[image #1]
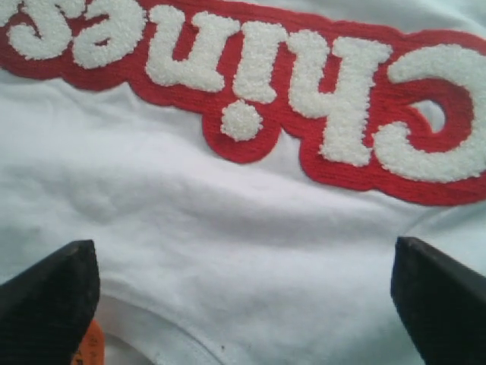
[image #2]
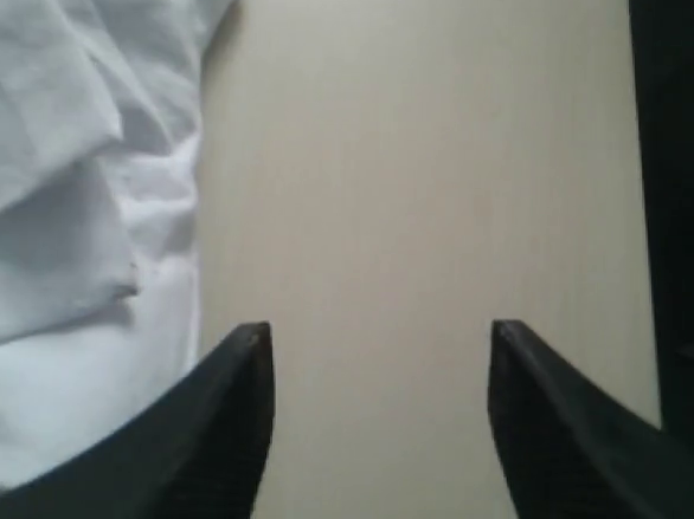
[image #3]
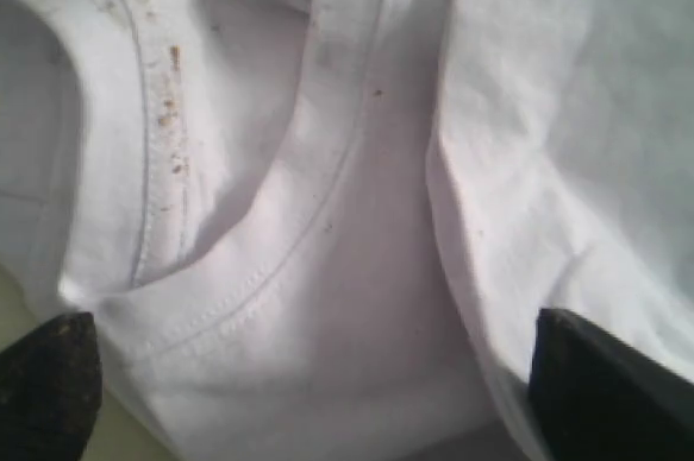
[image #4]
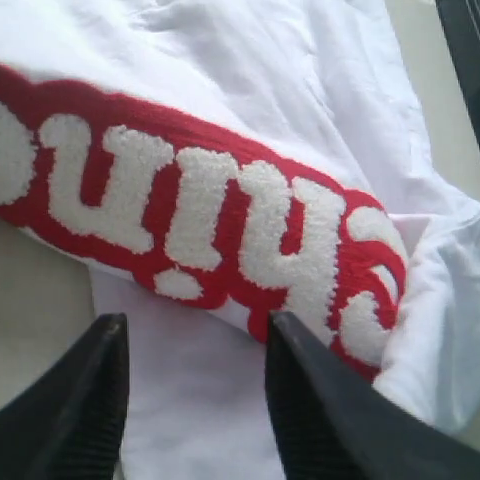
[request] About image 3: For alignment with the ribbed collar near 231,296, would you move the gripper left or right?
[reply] Left.
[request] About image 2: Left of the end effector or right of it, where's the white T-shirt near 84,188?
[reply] Left.
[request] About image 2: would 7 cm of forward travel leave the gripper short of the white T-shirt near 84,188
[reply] No.
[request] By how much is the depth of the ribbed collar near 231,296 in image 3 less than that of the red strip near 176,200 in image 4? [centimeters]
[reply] 6.8 cm.
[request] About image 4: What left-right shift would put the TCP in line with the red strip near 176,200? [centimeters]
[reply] Left 0.8 cm.
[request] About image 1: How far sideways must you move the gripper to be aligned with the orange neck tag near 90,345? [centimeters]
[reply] Left 6.0 cm.
